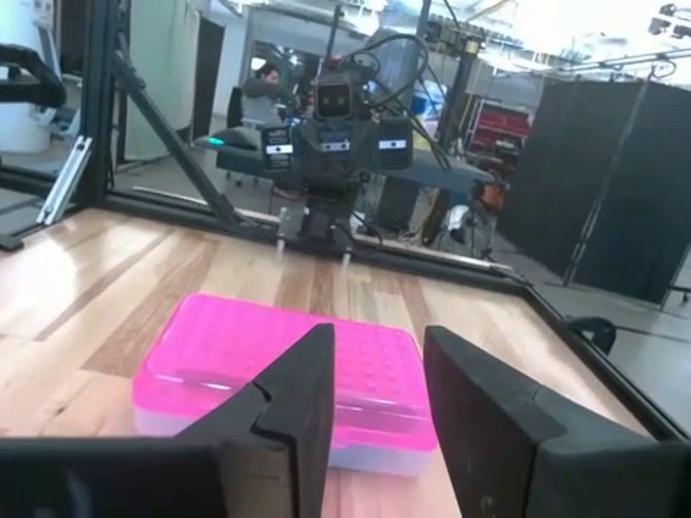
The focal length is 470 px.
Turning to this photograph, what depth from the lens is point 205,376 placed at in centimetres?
29.6

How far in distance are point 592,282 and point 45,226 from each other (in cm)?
392.4

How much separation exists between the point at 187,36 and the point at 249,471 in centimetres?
475.2

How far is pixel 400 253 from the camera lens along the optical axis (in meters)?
0.813

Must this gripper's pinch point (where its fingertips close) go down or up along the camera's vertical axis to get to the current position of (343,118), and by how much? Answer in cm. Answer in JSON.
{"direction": "up", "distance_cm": 19.1}

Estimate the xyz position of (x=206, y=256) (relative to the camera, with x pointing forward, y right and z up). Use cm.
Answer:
(64.3, -19.1, 0.3)

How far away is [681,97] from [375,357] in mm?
3992

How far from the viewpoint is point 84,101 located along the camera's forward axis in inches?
26.55

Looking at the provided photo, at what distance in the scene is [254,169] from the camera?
1.187 m

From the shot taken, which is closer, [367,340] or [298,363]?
[298,363]

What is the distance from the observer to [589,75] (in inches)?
171.08

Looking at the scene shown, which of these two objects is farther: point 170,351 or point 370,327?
point 370,327

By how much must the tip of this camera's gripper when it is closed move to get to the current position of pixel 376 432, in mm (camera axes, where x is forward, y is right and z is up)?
(202, 12, -96)

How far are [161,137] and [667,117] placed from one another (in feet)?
12.535

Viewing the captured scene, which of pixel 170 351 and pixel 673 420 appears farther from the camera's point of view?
pixel 673 420

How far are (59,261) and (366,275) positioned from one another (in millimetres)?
409

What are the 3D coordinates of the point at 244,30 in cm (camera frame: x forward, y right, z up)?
(383.5, -83.4, 187.6)

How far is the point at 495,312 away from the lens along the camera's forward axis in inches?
27.38

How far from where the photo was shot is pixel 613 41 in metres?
4.226

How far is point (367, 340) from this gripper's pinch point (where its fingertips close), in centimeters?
28.1

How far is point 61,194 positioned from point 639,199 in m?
3.909

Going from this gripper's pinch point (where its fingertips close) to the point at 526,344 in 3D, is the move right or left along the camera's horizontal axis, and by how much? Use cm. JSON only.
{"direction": "right", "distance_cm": 22.7}

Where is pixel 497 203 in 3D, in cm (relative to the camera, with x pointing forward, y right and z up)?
(485.6, 156.2, 57.0)

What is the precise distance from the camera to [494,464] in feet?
0.231

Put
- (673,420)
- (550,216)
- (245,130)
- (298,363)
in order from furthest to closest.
(550,216), (245,130), (673,420), (298,363)

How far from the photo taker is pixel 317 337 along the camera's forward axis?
97 millimetres

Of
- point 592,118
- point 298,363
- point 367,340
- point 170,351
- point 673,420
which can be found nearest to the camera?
point 298,363
